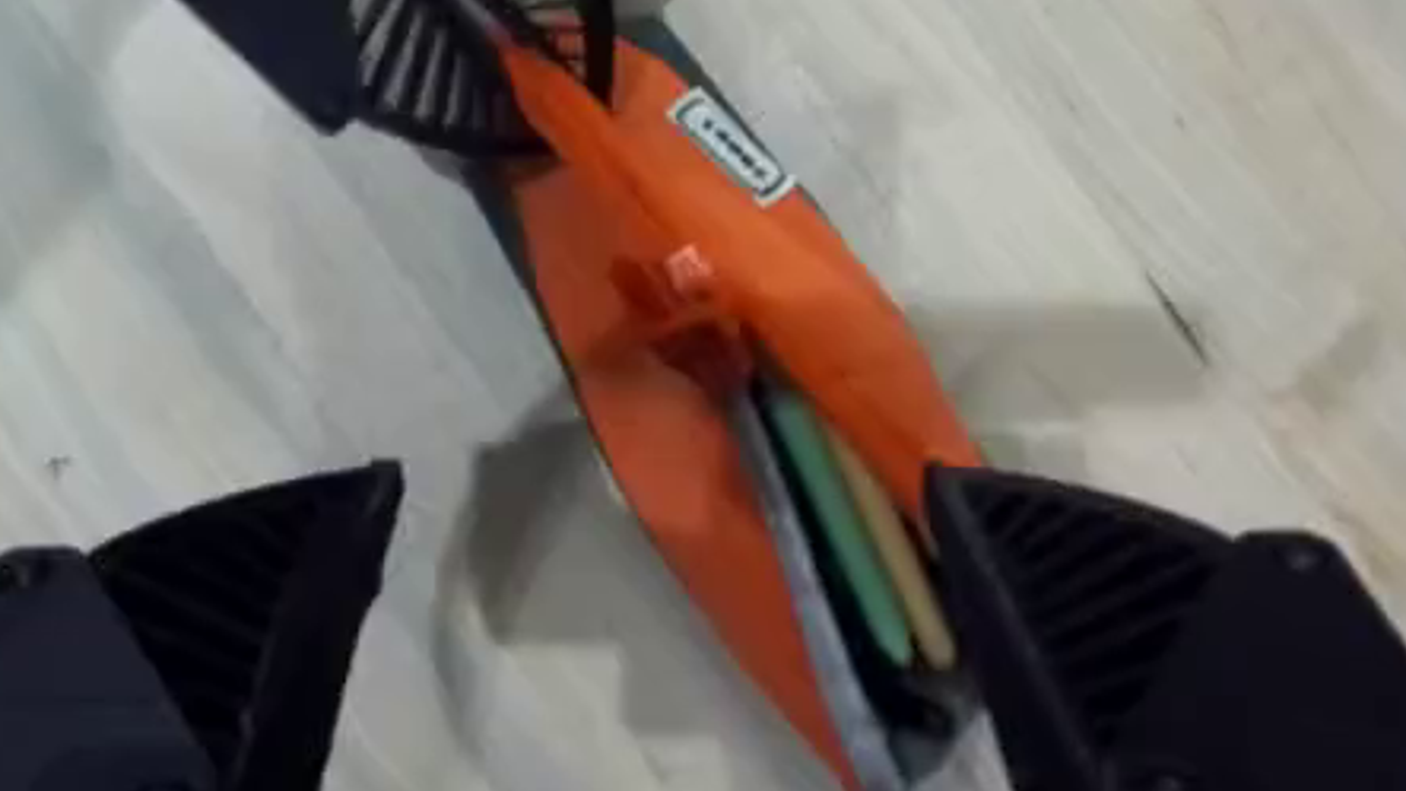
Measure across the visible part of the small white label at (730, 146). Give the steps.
Real size ~ 3.8 cm
Opposite edges: (682, 98), (783, 199)
Size in pixels = sqrt((783 - 682)**2 + (199 - 98)**2) = 143 px
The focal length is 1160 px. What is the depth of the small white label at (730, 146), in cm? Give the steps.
Depth = focal length * real size / size in pixels = 1160 * 3.8 / 143 = 30.8 cm
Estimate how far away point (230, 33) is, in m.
0.231
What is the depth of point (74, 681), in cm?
12.5
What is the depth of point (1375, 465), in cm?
34.8
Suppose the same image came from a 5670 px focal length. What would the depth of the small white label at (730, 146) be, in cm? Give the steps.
Depth = focal length * real size / size in pixels = 5670 * 3.8 / 143 = 150.7 cm
